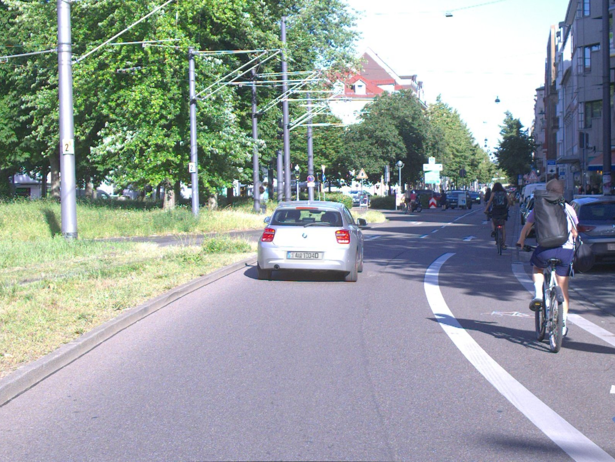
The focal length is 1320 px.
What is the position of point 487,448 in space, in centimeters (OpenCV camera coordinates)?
(113, 135, 828)

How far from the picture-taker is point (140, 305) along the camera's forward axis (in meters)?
17.0

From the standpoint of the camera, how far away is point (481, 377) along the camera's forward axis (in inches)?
454

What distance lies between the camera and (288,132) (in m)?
66.4

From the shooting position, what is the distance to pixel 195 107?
55.2 meters

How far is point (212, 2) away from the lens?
54271mm

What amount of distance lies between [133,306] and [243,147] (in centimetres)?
3801

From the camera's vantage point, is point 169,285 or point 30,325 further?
point 169,285

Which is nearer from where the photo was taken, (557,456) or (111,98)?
(557,456)

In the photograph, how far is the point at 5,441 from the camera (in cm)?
814

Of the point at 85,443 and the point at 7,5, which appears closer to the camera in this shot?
the point at 85,443

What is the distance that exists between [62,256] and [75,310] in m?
14.5

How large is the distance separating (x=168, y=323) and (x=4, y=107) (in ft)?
173

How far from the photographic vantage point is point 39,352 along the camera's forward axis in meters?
12.1

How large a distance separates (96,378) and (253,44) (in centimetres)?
4683

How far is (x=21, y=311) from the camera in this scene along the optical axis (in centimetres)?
1544

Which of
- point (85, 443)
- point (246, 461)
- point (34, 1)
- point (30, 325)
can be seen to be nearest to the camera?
point (246, 461)

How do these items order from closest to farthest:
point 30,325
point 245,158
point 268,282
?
point 30,325, point 268,282, point 245,158

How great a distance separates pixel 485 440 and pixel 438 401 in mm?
1641

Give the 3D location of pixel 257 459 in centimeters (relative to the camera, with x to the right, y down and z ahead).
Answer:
(-29, 132, 768)

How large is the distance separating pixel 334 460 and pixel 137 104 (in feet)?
162

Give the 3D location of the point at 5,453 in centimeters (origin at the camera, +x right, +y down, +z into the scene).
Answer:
(-179, 131, 778)

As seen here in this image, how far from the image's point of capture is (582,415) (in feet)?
31.2
